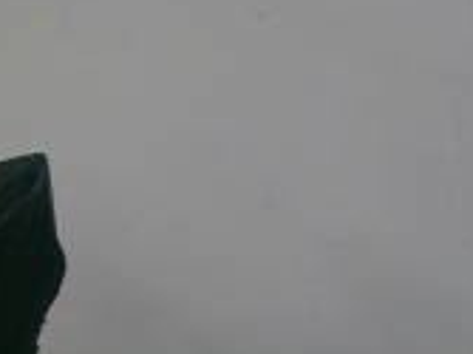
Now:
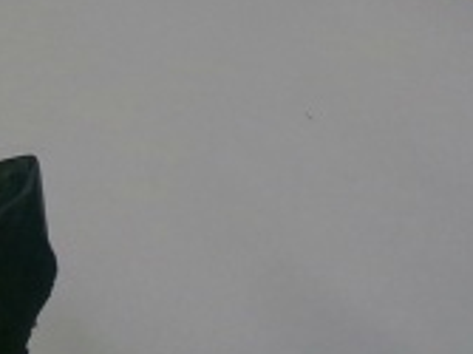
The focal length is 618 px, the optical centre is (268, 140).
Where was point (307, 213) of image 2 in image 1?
[260, 119]
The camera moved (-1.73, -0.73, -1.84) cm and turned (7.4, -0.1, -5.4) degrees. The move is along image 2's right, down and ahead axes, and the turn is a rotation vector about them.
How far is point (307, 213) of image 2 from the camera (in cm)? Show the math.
In image 1: (260, 119)
Lens distortion: small
Without the rotation = (260, 119) rotated by (-7.4, 0.1, 5.4) degrees = (259, 198)
Shift in x = 259 - 307 = -48 px
Pixels from centre = 259 - 268 = -9 px
Depth = (focal length * move right - pixels from centre * move ahead) / shift = (618 * (-1.73) - (-9) * (-1.84)) / (-48) = (-1069.14 - 16.56) / (-48) = -1085.7 / (-48) = 22.6 cm
